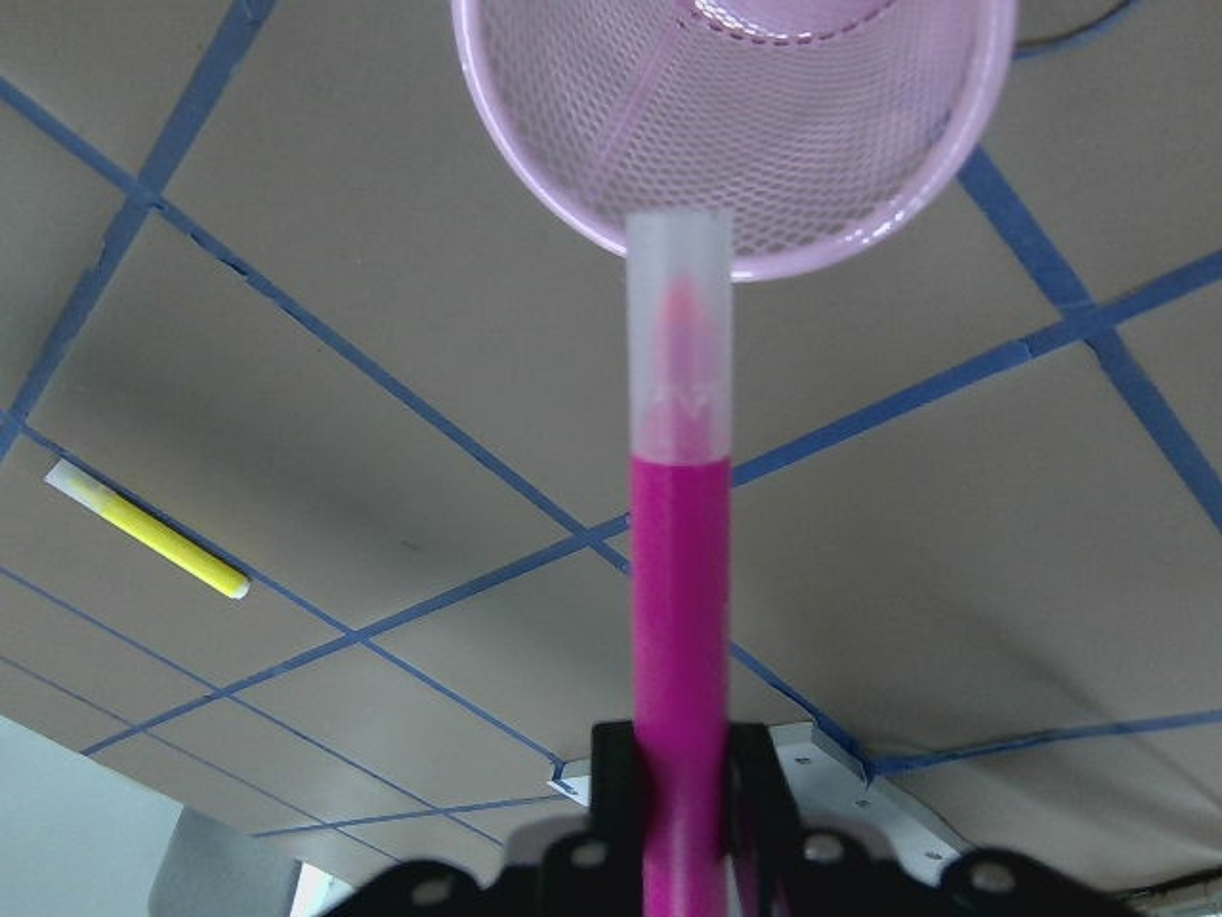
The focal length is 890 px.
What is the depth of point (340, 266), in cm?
34.0
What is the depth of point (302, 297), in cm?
35.8
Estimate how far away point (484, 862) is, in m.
0.956
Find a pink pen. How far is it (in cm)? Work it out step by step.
Position in the image: (676, 249)
Opposite edges: (632, 564), (726, 564)
Size in pixels = 726 - 632 = 94 px
Real size ≈ 1.4 cm
Depth = focal length * real size / size in pixels = 890 * 1.4 / 94 = 13.3 cm
